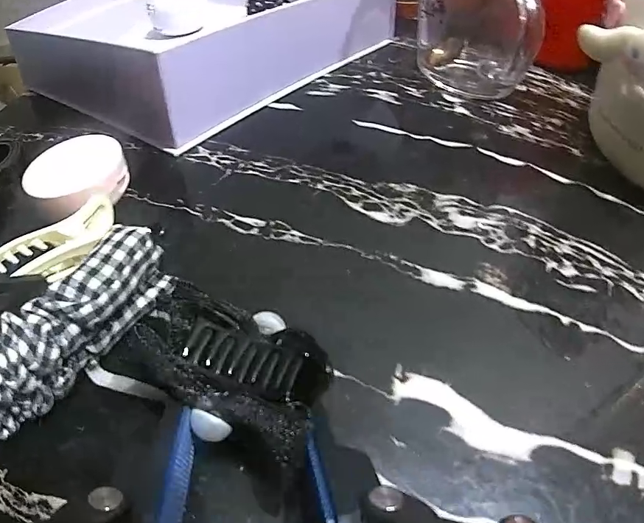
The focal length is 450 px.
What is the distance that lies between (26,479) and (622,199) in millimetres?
309

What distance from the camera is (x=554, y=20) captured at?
307 mm

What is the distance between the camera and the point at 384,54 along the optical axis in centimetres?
32.7

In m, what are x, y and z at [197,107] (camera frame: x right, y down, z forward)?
(-0.062, -0.081, 0.219)

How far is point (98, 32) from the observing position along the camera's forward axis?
343 mm

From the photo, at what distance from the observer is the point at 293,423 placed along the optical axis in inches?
4.03

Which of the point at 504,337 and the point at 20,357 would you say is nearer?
the point at 20,357

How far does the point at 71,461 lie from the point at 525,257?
7.47 inches

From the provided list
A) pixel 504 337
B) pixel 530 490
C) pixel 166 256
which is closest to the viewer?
pixel 530 490

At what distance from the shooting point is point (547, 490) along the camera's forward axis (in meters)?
0.117

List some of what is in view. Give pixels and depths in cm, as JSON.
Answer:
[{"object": "gingham scrunchie", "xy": [70, 330], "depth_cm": 11.9}, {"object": "black hair clip", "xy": [247, 374], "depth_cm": 10.6}]

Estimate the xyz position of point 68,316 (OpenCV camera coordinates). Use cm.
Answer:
(-7.4, 1.6, 11.8)

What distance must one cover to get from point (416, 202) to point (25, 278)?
0.542 feet

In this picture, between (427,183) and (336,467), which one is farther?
(427,183)

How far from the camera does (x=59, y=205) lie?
0.173m

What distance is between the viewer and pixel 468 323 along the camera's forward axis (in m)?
0.159

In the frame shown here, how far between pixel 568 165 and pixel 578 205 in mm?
38

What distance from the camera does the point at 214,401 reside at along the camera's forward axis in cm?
10.4
